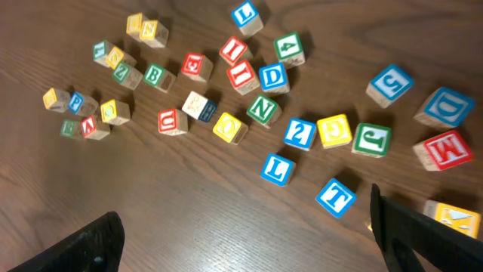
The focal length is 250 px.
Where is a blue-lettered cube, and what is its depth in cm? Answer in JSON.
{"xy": [279, 167], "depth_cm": 27.9}
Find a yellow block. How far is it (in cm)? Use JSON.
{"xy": [334, 128], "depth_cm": 26.5}
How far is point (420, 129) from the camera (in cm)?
26.3
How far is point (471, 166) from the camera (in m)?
0.244
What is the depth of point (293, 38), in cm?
29.7
